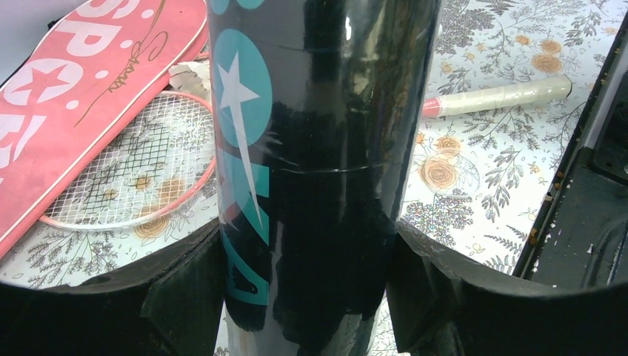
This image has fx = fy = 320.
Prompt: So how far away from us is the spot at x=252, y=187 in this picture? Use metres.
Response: 0.089 m, roughly.

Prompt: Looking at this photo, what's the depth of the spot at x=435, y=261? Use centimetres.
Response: It's roughly 9.2 cm from the lens.

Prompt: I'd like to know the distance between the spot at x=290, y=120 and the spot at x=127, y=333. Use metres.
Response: It comes to 0.059 m.

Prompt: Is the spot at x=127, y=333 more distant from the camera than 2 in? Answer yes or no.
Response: Yes

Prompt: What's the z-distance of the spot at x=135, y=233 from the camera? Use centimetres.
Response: I'd estimate 34.2 cm.

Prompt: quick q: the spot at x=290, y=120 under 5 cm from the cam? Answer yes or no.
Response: No

